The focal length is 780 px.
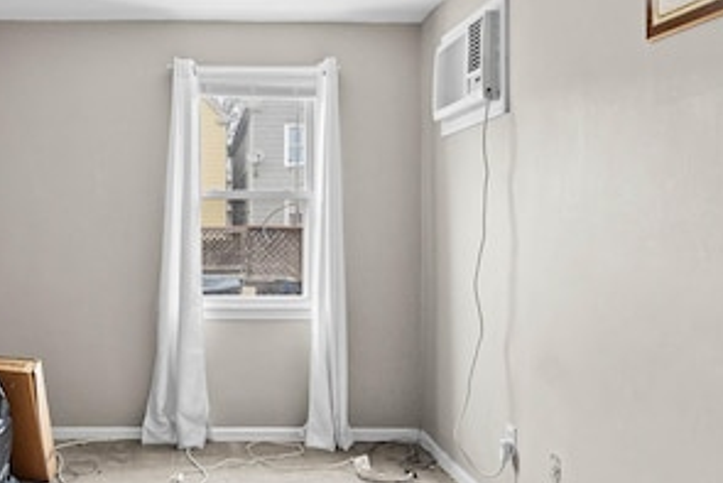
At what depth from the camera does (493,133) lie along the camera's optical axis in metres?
3.51

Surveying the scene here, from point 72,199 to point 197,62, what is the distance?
1049mm

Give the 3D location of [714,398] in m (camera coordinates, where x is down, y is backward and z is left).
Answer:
(0.38, -2.10, -0.83)

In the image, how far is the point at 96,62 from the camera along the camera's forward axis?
4.19 metres

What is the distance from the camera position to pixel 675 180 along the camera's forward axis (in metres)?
2.25

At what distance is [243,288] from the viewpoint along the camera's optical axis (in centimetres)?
451

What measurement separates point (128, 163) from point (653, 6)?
2838mm

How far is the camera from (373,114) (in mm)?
4522

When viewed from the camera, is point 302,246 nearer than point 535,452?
No

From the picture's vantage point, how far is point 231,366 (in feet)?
14.4

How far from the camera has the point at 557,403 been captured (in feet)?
9.61

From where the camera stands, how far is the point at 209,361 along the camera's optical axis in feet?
14.3

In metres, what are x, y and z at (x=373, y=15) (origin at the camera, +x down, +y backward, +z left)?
(-1.23, -4.37, -0.04)

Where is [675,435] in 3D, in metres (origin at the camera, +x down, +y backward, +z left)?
(0.51, -2.25, -0.79)

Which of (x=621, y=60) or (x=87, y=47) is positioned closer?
(x=621, y=60)

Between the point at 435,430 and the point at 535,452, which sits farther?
the point at 435,430

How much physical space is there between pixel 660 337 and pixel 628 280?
0.22m

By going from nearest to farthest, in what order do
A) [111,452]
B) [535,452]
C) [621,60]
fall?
[621,60], [535,452], [111,452]

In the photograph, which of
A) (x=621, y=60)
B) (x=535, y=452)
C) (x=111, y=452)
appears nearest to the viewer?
(x=621, y=60)

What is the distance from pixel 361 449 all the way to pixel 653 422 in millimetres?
2229

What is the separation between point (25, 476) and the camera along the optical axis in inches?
136

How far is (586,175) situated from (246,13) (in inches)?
88.6

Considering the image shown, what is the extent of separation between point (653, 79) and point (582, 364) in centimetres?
94
